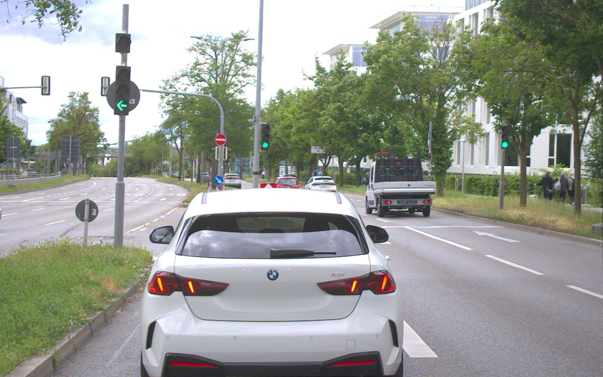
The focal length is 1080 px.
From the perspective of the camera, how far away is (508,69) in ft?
115

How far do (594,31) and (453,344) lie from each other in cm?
1944

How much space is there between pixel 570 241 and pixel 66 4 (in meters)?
17.8

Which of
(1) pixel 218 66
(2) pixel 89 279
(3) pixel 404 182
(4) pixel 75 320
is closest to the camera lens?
(4) pixel 75 320

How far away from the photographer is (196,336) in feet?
21.4

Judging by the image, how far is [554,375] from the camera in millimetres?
8609

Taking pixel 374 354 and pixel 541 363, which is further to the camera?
pixel 541 363

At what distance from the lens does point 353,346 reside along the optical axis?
6531mm

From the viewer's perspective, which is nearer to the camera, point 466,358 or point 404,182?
point 466,358

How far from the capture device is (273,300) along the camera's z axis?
6581 millimetres

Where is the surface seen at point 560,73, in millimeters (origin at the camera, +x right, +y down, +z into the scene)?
(8670, -3693, 35803)

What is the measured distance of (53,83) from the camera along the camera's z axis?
54282 millimetres

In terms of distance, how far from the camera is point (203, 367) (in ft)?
21.4

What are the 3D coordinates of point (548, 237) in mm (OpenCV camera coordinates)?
(6522, 1370, 28158)

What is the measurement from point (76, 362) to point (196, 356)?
294cm

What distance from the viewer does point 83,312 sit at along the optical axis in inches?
416

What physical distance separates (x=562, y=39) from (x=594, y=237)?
6.45 metres

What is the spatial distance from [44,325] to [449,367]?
11.6ft

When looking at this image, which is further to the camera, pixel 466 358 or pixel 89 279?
pixel 89 279

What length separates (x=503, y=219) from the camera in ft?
117

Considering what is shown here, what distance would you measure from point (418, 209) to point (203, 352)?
3417 centimetres

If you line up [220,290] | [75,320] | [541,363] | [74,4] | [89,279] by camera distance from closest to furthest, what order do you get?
1. [220,290]
2. [541,363]
3. [75,320]
4. [74,4]
5. [89,279]

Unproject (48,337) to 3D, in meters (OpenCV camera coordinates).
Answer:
(-2.10, 1.27, 9.00)
